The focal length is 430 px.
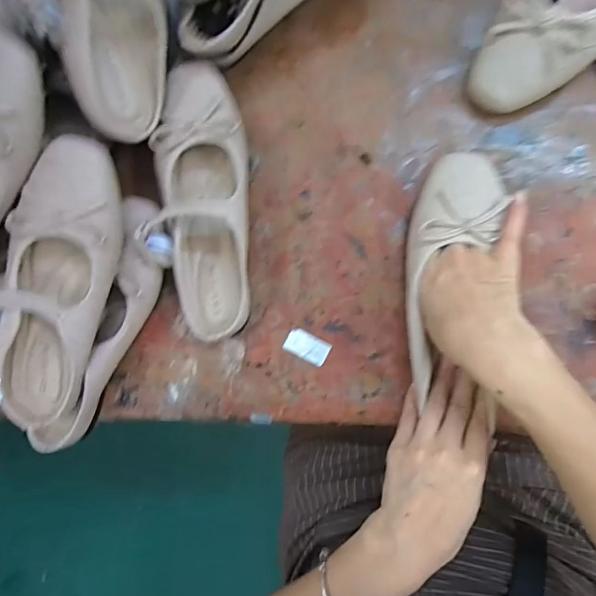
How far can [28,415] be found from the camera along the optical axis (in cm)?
39.9

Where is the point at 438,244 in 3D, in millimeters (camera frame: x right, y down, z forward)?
(114, -43, 338)

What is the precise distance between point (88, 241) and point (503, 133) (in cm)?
36.0

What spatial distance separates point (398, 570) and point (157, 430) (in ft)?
5.32

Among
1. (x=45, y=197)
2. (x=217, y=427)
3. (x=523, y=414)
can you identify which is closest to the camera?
(x=523, y=414)

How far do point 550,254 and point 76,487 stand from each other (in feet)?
5.76

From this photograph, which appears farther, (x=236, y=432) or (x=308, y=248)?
(x=236, y=432)

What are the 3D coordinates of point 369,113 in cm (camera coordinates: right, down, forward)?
(6.5, -16.8, 38.3)

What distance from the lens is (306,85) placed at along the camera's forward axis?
397 millimetres

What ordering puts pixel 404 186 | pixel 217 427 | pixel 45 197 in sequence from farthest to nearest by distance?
pixel 217 427 → pixel 404 186 → pixel 45 197

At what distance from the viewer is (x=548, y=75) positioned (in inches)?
12.71

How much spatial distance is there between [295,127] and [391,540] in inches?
14.07

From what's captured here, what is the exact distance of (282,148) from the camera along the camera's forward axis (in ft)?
1.32

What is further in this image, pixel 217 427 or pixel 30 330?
pixel 217 427

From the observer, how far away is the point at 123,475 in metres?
1.68

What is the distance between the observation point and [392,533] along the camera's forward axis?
314 mm

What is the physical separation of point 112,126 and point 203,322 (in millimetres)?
179

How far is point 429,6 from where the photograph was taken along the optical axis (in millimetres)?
375

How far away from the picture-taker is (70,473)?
1.57 metres

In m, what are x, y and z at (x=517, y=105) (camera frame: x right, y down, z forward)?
(0.180, -0.158, 0.340)

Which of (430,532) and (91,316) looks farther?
(91,316)

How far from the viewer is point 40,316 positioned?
14.95 inches

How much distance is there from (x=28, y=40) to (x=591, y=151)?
0.46 metres
